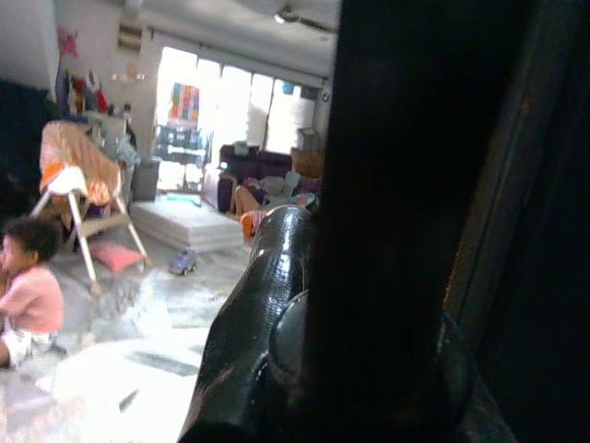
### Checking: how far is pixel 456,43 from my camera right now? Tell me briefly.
It's 48 mm away.

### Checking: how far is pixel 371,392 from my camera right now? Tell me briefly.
It's 58 mm away.

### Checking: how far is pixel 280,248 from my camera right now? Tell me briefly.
It's 88 mm away.

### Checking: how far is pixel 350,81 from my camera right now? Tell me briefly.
It's 52 mm away.

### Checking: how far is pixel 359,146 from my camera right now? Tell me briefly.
It's 52 mm away.

